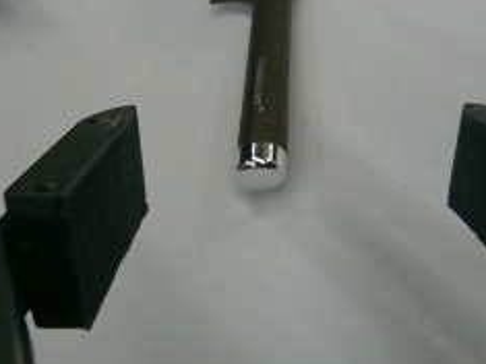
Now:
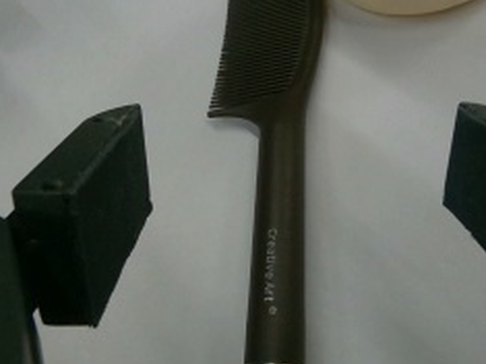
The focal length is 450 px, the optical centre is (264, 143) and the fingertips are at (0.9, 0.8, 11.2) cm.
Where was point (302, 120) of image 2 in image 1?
out of view
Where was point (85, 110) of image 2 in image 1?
[102, 16]
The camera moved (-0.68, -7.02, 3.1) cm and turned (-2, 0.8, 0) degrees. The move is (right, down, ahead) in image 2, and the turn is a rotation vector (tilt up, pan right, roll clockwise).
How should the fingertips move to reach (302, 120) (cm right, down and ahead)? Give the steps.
Same point in image 1: out of view, so can't triangulate
Estimated depth: about 19.1 cm
Right of the camera = (x - centre x) * depth / focal length = (302 - 264) * 19.1 / 450 = 1.6 cm
Down from the camera = (y - centre y) * depth / focal length = (120 - 143) * 19.1 / 450 = -1.0 cm
From the fingertips = (right, down, depth) - fingertips = (1.6, -1.0, 19.1) - (0.9, 0.8, 11.2) = (0.7, -1.8, 7.9) cm
Would the fingertips close on that exact spot? no
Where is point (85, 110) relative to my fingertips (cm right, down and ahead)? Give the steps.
Same point in image 1: (102, 16)
Lens distortion: small
With the camera's turn undone = (102, 16) rotated by (2, -0.8, 0) degrees = (93, -2)
Disparity in y = -2 - 110 = -112 px
Pixels from centre = -2 - 143 = -145 px
Depth = (focal length * move down - pixels from centre * move ahead) / disparity = (450 * (-7.02) - (-145) * 3.1) / (-112) = (-3159 - (-449.5)) / (-112) = -2709.5 / (-112) = 24.2 cm
Right of the camera = (x - centre x) * depth / focal length = (85 - 264) * 24.2 / 450 = -9.6 cm
Down from the camera = (y - centre y) * depth / focal length = (110 - 143) * 24.2 / 450 = -1.8 cm
From the fingertips = (right, down, depth) - fingertips = (-9.6, -1.8, 24.2) - (0.9, 0.8, 11.2) = (-10.5, -2.6, 13.0) cm
Would the fingertips close on that exact spot? no
